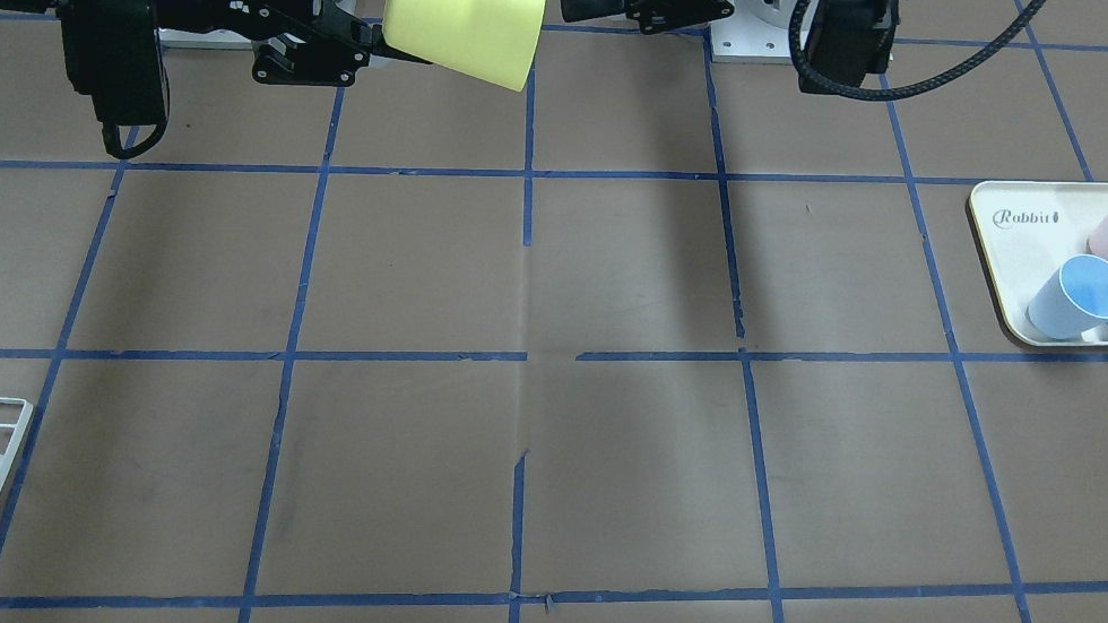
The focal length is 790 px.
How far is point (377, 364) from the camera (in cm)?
83.8
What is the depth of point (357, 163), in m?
0.968
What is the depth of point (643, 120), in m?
1.026
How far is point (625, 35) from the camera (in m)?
1.092
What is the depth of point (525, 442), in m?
0.803
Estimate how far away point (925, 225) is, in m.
0.957
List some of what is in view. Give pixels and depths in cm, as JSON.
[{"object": "cream rabbit tray", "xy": [1026, 231], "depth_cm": 95.4}]
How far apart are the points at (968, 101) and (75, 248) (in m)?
1.121
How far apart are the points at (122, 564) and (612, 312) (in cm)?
53.1
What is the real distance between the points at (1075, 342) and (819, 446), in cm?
32.4
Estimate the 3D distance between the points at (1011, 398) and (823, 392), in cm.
20.8
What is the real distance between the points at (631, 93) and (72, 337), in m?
0.704
